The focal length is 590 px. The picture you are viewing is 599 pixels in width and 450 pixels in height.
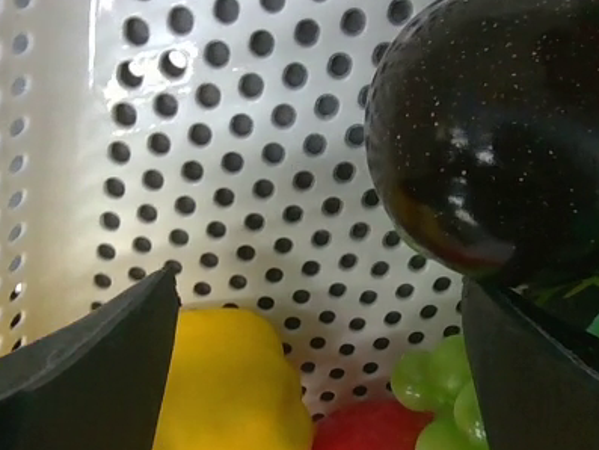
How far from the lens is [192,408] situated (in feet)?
0.503

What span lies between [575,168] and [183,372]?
10.9 centimetres

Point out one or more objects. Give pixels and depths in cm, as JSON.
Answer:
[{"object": "yellow pepper", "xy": [216, 429], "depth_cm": 15.4}, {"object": "dark plum", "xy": [524, 127], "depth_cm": 10.7}, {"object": "basket", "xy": [71, 65], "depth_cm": 15.8}]

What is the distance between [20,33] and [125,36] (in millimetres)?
25

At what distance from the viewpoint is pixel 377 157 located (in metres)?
0.127

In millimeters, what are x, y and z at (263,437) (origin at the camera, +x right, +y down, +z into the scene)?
(-10, 56, 160)

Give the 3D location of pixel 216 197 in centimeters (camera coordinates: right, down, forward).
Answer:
(-2.5, -0.9, 18.0)

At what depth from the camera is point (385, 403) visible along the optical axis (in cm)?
20.0

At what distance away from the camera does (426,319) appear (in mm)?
198

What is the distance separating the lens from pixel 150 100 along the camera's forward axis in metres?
0.163

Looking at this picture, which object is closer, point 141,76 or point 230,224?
point 141,76

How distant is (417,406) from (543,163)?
0.328ft

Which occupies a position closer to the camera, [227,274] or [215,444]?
[215,444]

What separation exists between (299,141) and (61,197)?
0.075m

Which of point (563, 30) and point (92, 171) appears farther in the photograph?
point (92, 171)

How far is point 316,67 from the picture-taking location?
155 millimetres

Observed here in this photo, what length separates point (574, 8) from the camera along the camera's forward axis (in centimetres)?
11.2

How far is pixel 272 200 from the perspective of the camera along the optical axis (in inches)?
6.94
